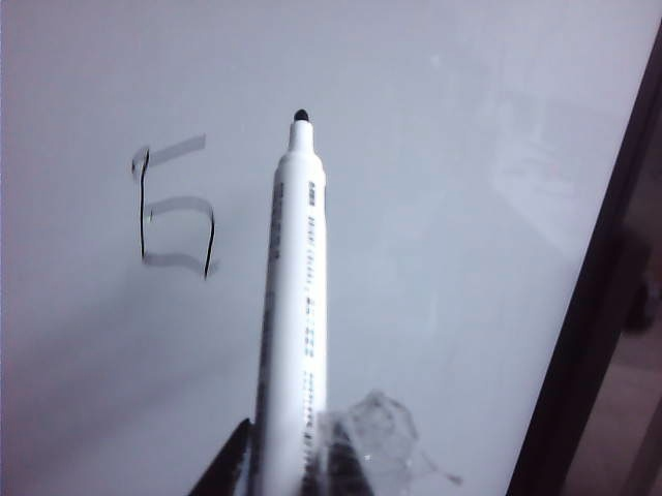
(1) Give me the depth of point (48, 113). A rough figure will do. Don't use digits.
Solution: Fifteen inches.
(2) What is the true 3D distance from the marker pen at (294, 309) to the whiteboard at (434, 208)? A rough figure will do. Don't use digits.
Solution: Eleven inches.
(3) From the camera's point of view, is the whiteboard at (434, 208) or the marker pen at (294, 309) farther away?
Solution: The whiteboard.
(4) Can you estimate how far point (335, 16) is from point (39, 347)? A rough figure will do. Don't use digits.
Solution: Seventeen inches.
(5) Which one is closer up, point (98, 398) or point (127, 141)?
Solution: Point (127, 141).
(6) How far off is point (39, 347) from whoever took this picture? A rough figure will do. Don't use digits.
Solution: Nineteen inches.
